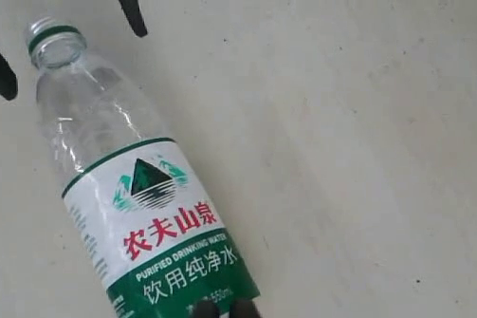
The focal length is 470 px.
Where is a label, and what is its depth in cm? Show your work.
Pixel: (163, 252)
Opposite edges: (97, 272), (216, 212)
Apparent size = sqrt((216 - 97)^2 + (272 - 212)^2) = 133 px
Real size: about 5.6 cm
Distance from the camera = focal length * real size / apparent size = 470 * 5.6 / 133 = 19.8 cm
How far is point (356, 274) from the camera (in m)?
0.255
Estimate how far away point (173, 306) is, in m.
0.180
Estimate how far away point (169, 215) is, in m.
0.192
